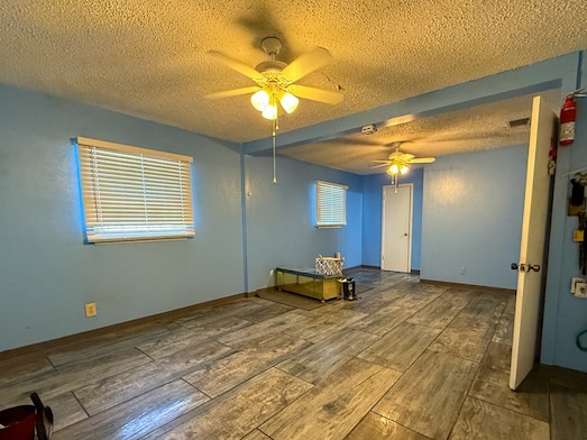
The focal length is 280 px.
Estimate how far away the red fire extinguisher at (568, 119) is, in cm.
201.0
